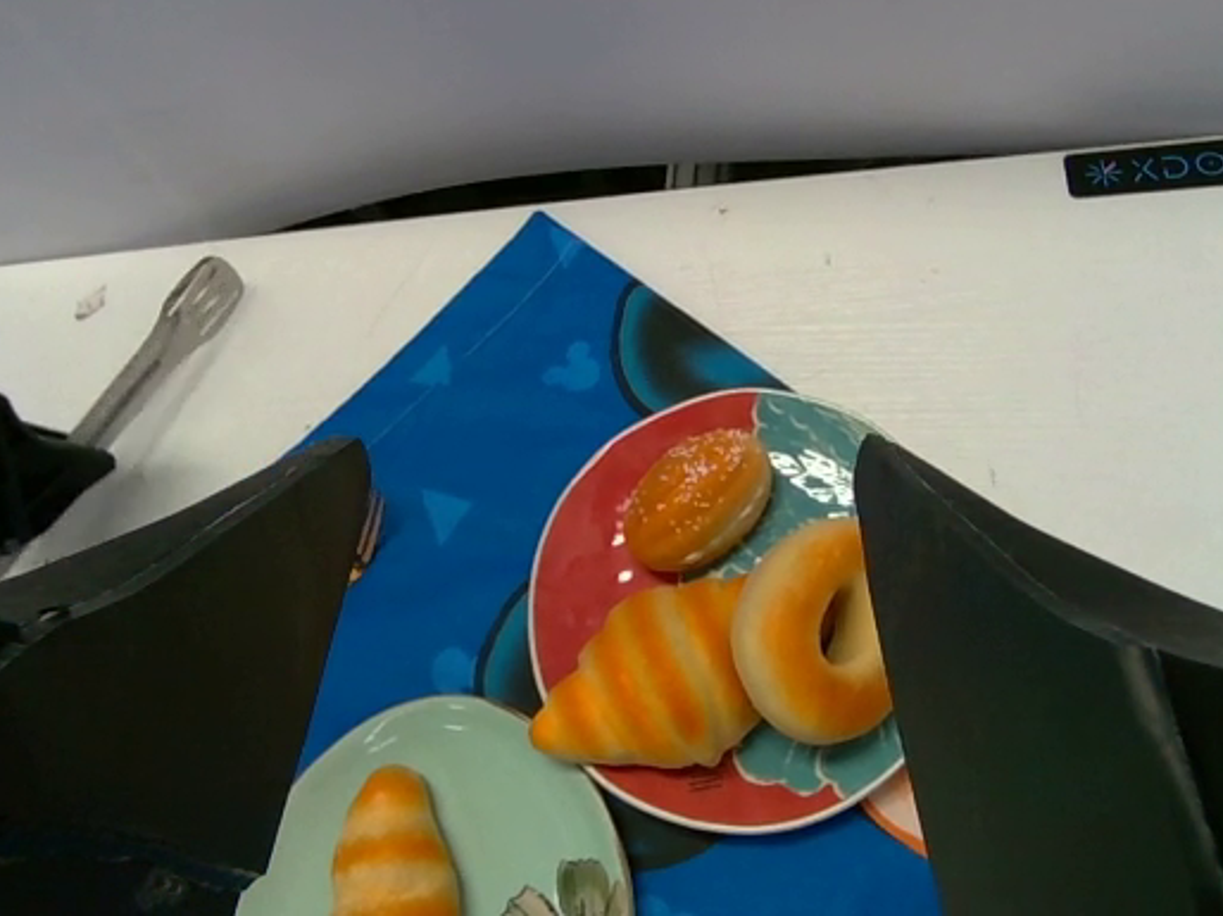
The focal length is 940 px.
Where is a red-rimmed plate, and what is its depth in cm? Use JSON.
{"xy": [776, 783], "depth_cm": 40.6}
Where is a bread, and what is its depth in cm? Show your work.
Position in the image: (655, 695)
Opposite edges: (634, 593), (646, 764)
Size in pixels = sqrt((646 - 634)**2 + (764 - 593)**2) = 171 px
True size ~ 7.3 cm
Distance = focal length * true size / size in pixels = 940 * 7.3 / 171 = 40.1 cm
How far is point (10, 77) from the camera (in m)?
0.627
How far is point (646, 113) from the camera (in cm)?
60.0
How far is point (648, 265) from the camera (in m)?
0.596
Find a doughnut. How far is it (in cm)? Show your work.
Position in the image: (824, 695)
Opposite edges: (785, 537), (824, 743)
Size in pixels = sqrt((824 - 785)**2 + (743 - 537)**2) = 210 px
True size ~ 8.4 cm
Distance = focal length * true size / size in pixels = 940 * 8.4 / 210 = 37.6 cm
